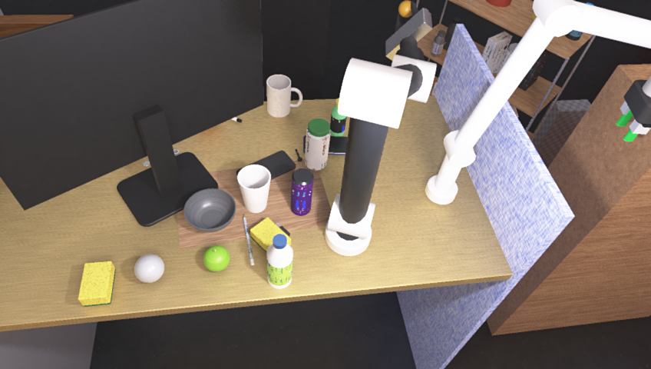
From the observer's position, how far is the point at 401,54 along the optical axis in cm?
104.0

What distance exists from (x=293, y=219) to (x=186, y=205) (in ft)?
0.872

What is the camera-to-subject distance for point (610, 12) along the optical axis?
2.854ft

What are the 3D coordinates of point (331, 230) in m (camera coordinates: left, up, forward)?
(-0.014, -0.112, 1.138)

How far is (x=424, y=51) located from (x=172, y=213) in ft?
4.278

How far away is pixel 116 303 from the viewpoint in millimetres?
1016

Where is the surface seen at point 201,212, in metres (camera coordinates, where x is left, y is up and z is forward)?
(0.314, -0.071, 1.176)

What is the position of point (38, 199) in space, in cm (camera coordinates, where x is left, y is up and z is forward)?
(60.4, -3.2, 98.0)

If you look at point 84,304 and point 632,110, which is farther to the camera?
point 632,110

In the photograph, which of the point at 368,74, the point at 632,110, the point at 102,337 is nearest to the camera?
the point at 368,74

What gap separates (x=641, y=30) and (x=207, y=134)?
106.6cm

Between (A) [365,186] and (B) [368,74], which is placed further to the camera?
(A) [365,186]

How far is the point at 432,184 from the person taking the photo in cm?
125.7

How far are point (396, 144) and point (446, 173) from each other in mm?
243

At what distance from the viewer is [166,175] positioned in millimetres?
1142

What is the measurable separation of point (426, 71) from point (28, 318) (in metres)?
0.990

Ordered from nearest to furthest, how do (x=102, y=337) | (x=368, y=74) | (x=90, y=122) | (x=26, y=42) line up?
(x=368, y=74) → (x=26, y=42) → (x=90, y=122) → (x=102, y=337)

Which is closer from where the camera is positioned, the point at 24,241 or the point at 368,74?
the point at 368,74

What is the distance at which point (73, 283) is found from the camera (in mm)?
1037

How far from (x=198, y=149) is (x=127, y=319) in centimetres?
103.0

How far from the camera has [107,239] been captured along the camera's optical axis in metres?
1.113

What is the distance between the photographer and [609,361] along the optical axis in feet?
6.568

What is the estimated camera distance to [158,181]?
1136mm
